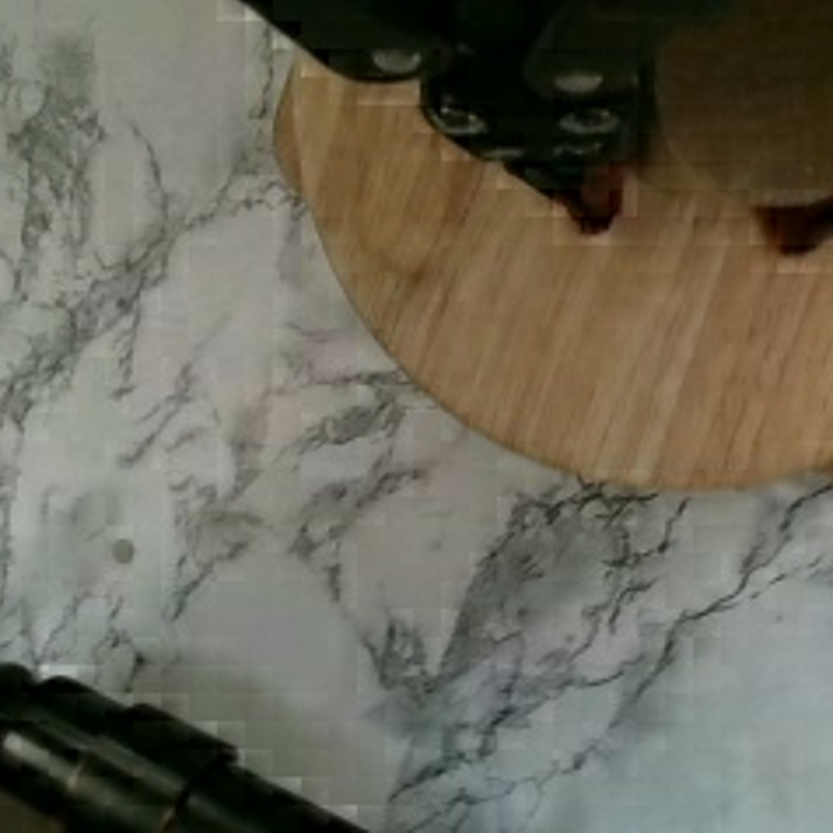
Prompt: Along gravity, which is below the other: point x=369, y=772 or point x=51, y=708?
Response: point x=369, y=772

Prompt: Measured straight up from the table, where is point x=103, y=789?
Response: 87 millimetres

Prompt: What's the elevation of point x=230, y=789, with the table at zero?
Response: 82 millimetres

